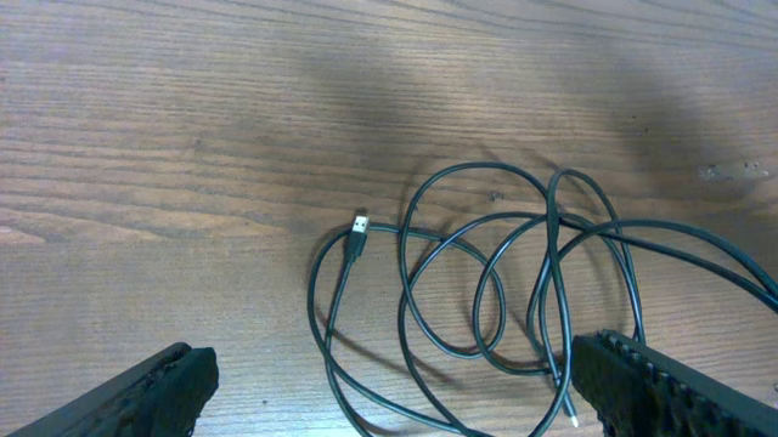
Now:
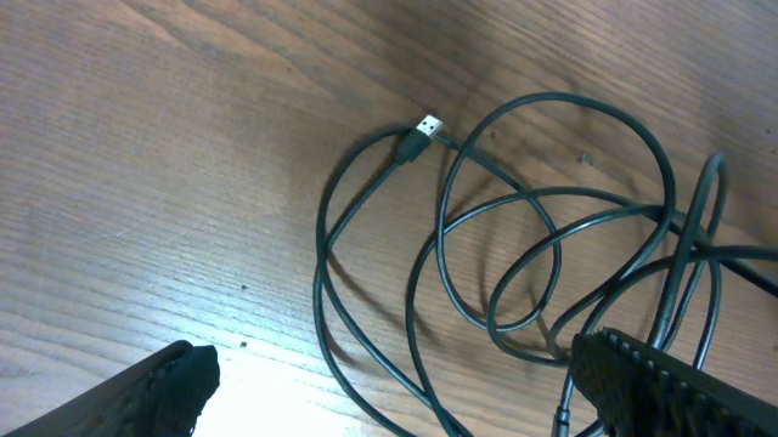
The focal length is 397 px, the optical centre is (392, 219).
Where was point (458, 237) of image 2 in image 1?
[419, 296]
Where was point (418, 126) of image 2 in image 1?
[354, 228]
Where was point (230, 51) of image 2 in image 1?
[199, 228]
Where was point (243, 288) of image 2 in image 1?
[264, 403]
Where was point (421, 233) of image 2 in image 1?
[389, 305]
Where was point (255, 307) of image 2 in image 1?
[279, 415]
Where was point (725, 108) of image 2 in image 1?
[590, 114]
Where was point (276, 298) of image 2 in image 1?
[293, 401]
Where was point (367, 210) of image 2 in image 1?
[341, 303]
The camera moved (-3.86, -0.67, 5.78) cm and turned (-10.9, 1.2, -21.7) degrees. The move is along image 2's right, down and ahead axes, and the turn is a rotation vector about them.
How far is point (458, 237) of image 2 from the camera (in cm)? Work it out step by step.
In image 1: (419, 296)
Lens distortion: small
Without the rotation = (419, 296) rotated by (10.9, -1.2, 21.7) degrees = (395, 224)
Parallax in x = 395 − 458 = -63 px
Pixels from centre = 395 − 392 = 3 px
Depth = (focal length × move right − pixels from centre × move ahead) / parallax = (397 × (-3.86) − 3 × 5.78) / (-63) = (-1532.42 − 17.34) / (-63) = -1549.76 / (-63) = 24.6 cm
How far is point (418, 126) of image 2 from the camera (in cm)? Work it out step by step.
In image 1: (354, 228)
Lens distortion: small
Without the rotation = (354, 228) rotated by (10.9, -1.2, 21.7) degrees = (359, 137)
Parallax in x = 359 − 418 = -59 px
Pixels from centre = 359 − 392 = -33 px
Depth = (focal length × move right − pixels from centre × move ahead) / parallax = (397 × (-3.86) − (-33) × 5.78) / (-59) = (-1532.42 − (-190.74)) / (-59) = -1341.68 / (-59) = 22.7 cm
